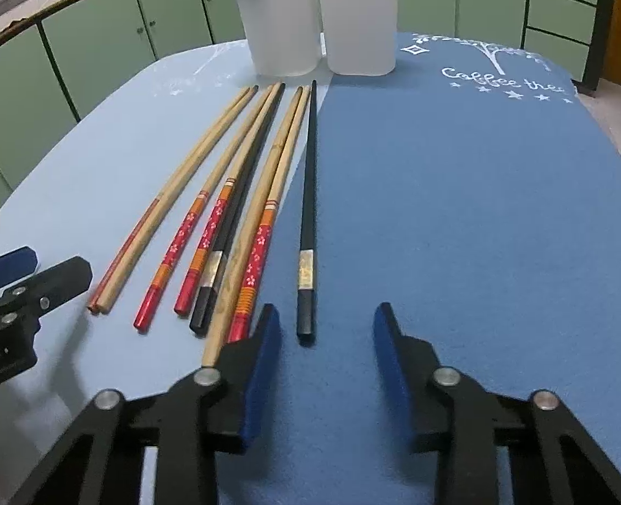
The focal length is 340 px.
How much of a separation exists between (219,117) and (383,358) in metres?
0.226

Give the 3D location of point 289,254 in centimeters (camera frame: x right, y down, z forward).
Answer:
(-1.0, 0.1, 15.5)

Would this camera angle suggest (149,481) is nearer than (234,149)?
Yes

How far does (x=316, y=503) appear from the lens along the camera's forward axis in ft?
0.288

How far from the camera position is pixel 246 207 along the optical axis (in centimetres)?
17.9

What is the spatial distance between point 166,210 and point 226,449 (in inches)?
6.05

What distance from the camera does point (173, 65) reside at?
1.286 feet

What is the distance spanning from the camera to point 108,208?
0.659ft

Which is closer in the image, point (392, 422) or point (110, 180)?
point (392, 422)

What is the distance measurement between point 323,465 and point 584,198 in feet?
0.646

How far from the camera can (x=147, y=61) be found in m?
1.288

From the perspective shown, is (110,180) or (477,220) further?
(110,180)

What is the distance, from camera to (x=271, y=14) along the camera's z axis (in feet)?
0.795

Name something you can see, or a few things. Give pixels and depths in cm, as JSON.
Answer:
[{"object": "lone black chopstick", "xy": [308, 224], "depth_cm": 16.0}]

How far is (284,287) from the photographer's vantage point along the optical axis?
0.144 meters

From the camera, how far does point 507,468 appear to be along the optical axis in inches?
3.24

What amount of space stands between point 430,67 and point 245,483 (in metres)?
0.344

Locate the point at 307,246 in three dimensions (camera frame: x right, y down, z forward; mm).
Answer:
(-1, -3, 152)
